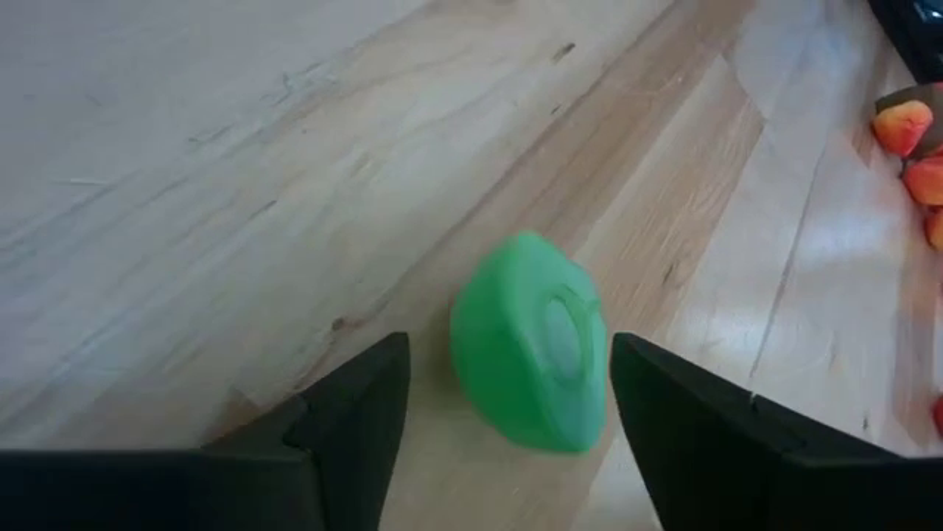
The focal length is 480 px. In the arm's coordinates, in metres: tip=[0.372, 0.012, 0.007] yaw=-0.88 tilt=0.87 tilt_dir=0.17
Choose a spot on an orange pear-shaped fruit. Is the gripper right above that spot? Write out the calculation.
Orange pear-shaped fruit: at (902, 123)
Spot straight below the gripper: (518, 353)
Error right in the image ≈ 0.316 m
Error up in the image ≈ 0.185 m
Image right, in the arm's axes = (cos(yaw), sin(yaw)) = (cos(-0.88), sin(-0.88)) = (0.637, -0.771)
Image up, in the arm's axes = (-sin(yaw), cos(yaw)) = (0.771, 0.637)
Move = error right · image right + error up · image up = 0.316 · (0.637, -0.771) + 0.185 · (0.771, 0.637) = (0.344, -0.126) m
Goal = tip + move = (0.372, 0.012) + (0.344, -0.126) = (0.716, -0.114) m
Length of the move = √(0.344² + (-0.126)²) = 0.366 m
Lined up (within 0.02 m)? 0.366 ≥ 0.02, so no
